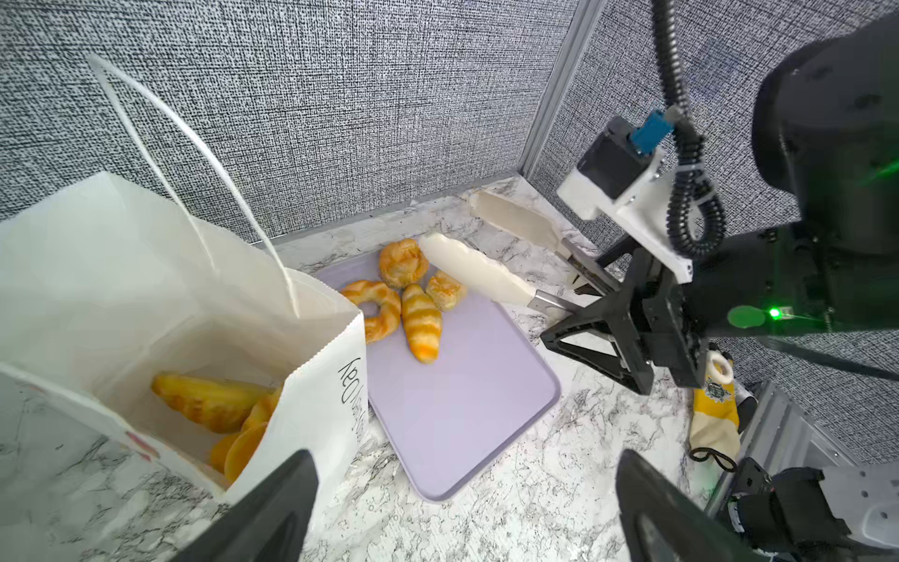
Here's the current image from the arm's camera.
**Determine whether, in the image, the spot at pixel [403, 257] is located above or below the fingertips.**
above

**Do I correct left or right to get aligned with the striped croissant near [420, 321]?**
left

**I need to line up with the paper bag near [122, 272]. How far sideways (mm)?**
276 left

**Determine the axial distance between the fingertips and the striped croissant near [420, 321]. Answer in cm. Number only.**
35.1

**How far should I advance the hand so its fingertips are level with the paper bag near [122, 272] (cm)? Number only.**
17.6

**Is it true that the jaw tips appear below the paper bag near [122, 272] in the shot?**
yes

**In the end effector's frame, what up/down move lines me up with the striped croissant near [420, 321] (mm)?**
173 down

